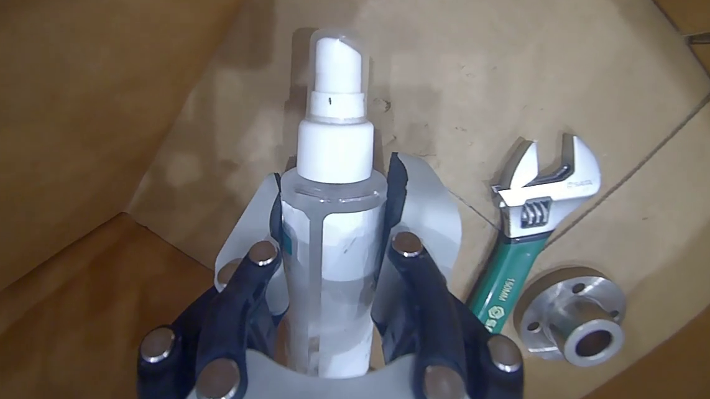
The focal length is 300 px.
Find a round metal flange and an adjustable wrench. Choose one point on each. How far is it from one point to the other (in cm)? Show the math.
Round metal flange: pixel (574, 324), depth ≈ 13.2 cm
Adjustable wrench: pixel (524, 236), depth ≈ 13.3 cm
Offset across the image ≈ 5.0 cm
Depth offset = 13.3 - 13.2 = 0.1 cm
Distance = √(offset across the image² + depth offset²) = √(5.0² + 0.1²) = 5.0 cm
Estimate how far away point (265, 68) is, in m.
0.122
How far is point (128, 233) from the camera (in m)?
0.140
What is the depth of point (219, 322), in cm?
6.9
